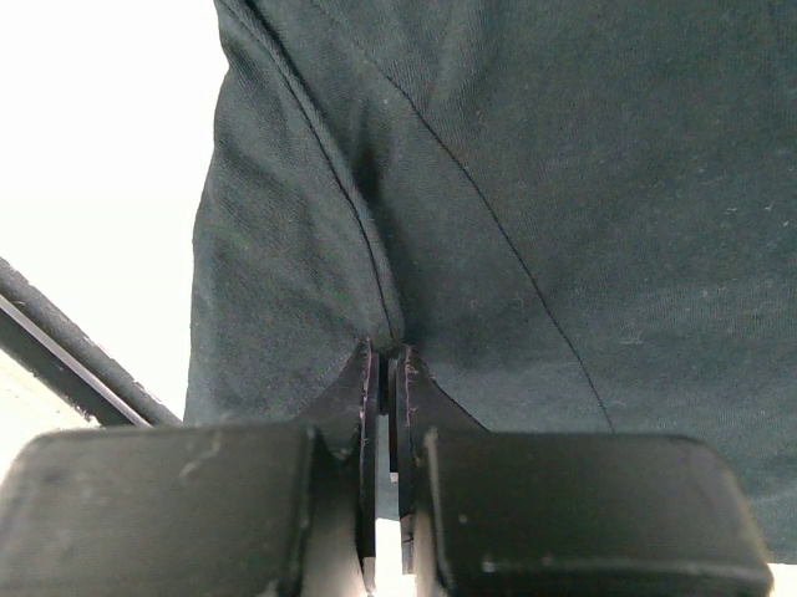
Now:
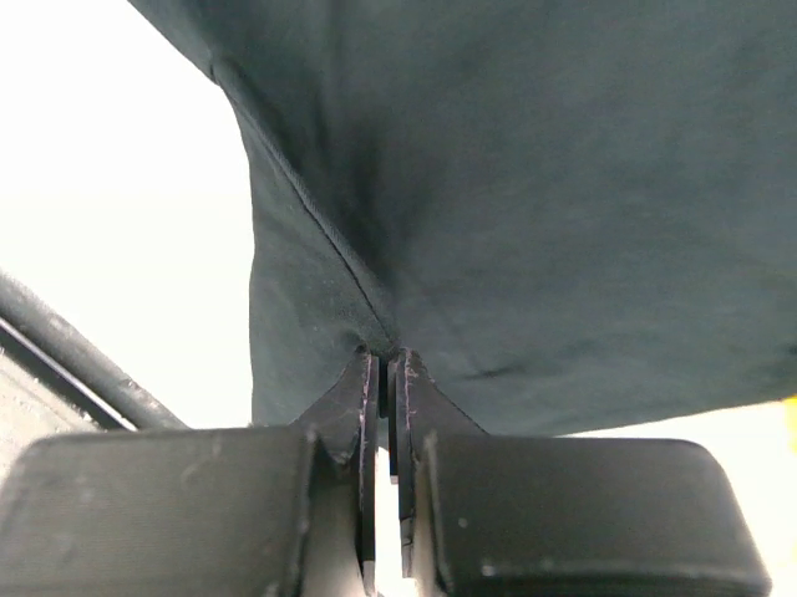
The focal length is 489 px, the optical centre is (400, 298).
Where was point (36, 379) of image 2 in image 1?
[32, 373]
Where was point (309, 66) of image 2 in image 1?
out of view
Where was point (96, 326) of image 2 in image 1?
[97, 325]
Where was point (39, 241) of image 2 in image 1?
[16, 205]
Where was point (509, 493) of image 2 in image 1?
on the gripper
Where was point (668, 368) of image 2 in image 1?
out of view
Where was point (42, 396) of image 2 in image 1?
[39, 393]
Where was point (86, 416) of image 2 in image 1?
[92, 422]
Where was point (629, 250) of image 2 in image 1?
out of view
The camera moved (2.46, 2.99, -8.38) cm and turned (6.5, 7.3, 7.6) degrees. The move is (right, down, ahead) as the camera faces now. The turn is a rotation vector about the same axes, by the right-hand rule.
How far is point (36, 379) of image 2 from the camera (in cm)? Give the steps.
Same point in image 1: (32, 373)
Lens distortion: small
Corrected for the turn = (32, 373) rotated by (-6.5, -7.3, -7.6) degrees = (-71, 504)
Shift in y = 504 - 379 = 125 px
Pixels from centre = 504 - 298 = 206 px
Depth = (focal length · move down - pixels from centre · move ahead) / shift = (489 · 2.99 - 206 · (-8.38)) / 125 = (1462.11 - (-1726.28)) / 125 = 3188.39 / 125 = 25.5 cm
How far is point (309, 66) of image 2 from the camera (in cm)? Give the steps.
Same point in image 1: out of view, so can't triangulate
Depth ≈ 18.0 cm
